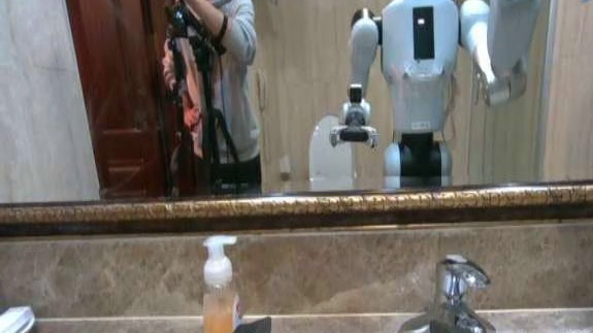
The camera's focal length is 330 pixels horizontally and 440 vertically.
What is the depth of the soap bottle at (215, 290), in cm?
42.1
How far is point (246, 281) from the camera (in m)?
0.54
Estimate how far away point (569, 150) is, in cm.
159.0
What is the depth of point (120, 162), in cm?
164.4
